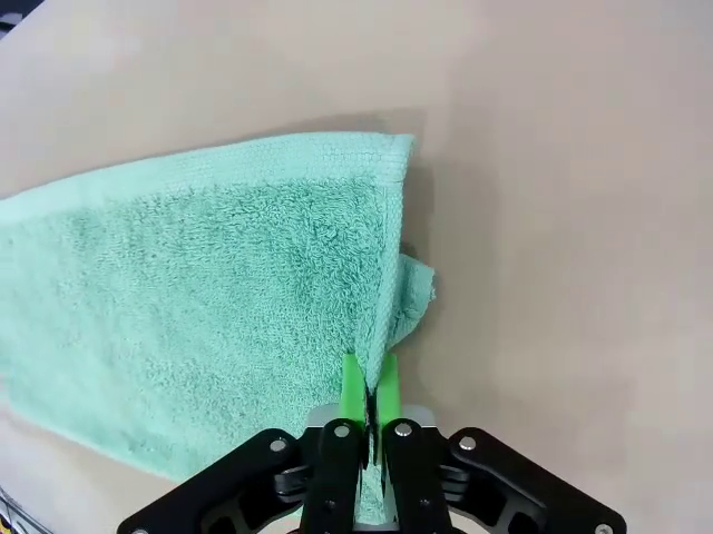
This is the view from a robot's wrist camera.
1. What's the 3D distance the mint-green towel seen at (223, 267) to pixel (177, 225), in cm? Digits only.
2.7
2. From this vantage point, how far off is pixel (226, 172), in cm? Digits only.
14.5
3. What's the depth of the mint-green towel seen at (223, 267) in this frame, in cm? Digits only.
15.6
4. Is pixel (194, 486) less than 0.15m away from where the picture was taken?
Yes.
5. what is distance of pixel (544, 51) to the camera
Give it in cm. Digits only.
11.6
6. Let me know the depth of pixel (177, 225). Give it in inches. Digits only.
6.1
